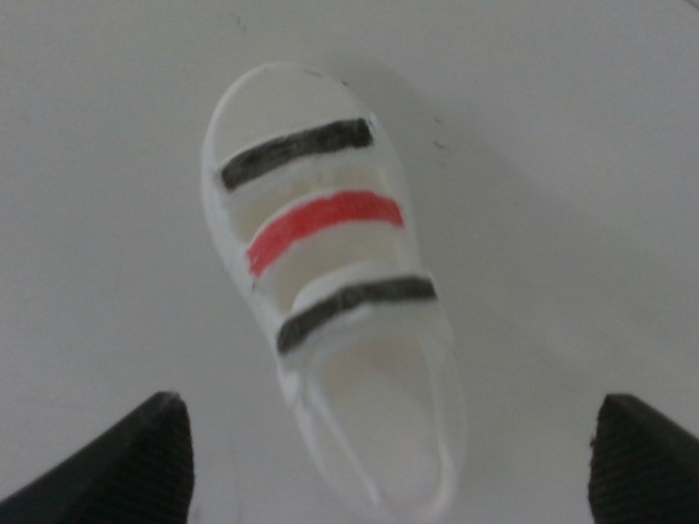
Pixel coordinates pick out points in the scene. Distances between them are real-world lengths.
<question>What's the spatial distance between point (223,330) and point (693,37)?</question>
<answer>19.0 cm</answer>
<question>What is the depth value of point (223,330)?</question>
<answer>21.1 cm</answer>
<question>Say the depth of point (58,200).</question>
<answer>20.7 cm</answer>
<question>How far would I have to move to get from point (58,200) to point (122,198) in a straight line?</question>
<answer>1.9 cm</answer>
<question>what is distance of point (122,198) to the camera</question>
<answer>20.9 cm</answer>
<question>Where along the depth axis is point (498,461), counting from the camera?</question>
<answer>21.9 cm</answer>
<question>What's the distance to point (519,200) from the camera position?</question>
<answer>22.3 cm</answer>
